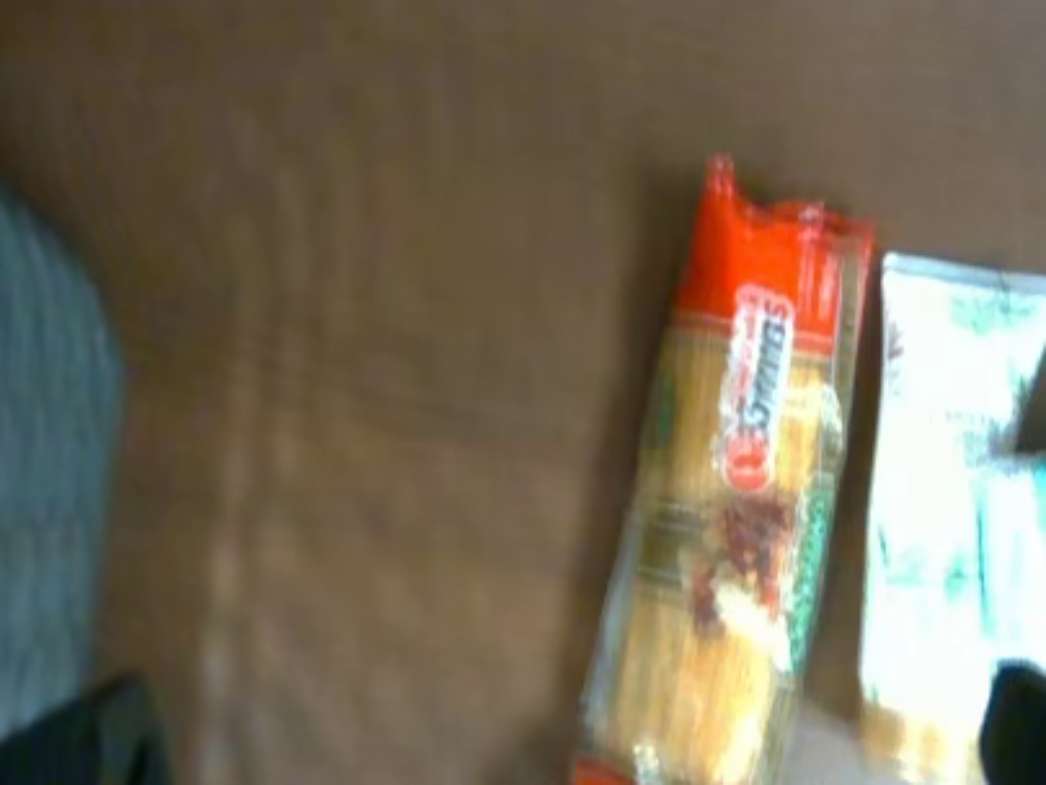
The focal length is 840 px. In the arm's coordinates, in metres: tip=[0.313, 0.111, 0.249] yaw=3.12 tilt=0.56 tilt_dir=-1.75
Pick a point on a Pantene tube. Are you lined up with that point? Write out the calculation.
Pantene tube: at (969, 316)
Where the gripper would land: (515, 560)
Gap right in the image ~ 0.194 m
Gap up in the image ~ 0.106 m
Image right, in the arm's axes = (cos(yaw), sin(yaw)) = (cos(3.12), sin(3.12)) = (-1.000, 0.022)
Image up, in the arm's axes = (-sin(yaw), cos(yaw)) = (-0.022, -1.000)
Move = gap right * image right + gap up * image up = 0.194 * (-1.000, 0.022) + 0.106 * (-0.022, -1.000) = (-0.196, -0.102) m
Target = tip + move = (0.313, 0.111) + (-0.196, -0.102) = (0.117, 0.009) m
Distance to move = sqrt((-0.196)**2 + (-0.102)**2) = 0.221 m
Lined up (within 0.02 m)? 0.221 >= 0.02, so no
